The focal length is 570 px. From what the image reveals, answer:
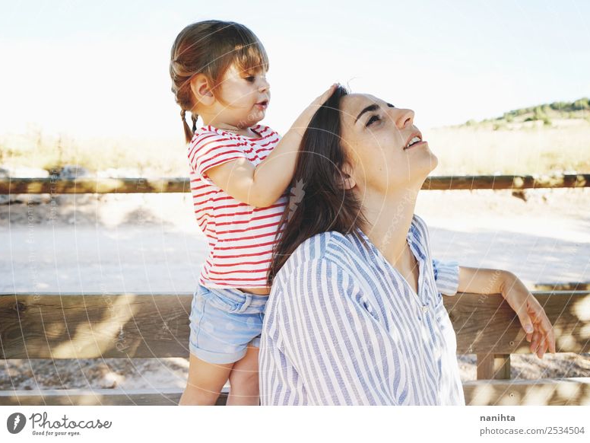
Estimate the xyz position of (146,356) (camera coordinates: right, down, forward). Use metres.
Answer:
(-0.30, 0.27, 1.14)

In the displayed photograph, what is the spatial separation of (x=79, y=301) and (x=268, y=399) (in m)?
0.50

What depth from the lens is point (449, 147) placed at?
237 cm

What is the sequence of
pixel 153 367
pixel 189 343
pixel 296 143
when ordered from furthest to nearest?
pixel 153 367 > pixel 189 343 > pixel 296 143

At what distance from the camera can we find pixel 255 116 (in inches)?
39.8

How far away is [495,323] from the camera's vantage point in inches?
45.2

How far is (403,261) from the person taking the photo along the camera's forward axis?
97 cm

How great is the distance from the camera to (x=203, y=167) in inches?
36.5

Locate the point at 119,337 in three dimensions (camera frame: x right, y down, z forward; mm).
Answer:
(-352, 233, 1146)

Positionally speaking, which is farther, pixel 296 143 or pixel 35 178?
pixel 35 178

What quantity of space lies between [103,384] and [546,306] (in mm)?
1804

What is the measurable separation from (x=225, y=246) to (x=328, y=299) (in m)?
0.25

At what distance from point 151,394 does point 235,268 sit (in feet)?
1.46

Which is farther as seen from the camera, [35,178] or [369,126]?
[35,178]

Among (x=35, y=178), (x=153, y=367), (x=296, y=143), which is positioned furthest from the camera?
(x=153, y=367)

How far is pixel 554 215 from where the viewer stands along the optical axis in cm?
469

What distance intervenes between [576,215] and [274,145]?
14.9 feet

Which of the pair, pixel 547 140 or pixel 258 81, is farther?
pixel 547 140

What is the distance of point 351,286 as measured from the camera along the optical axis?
0.78m

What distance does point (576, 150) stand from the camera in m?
2.96

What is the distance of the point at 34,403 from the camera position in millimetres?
1185

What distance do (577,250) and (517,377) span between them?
229 cm

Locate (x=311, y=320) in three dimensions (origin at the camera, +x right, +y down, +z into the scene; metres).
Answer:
(0.02, 0.13, 0.77)
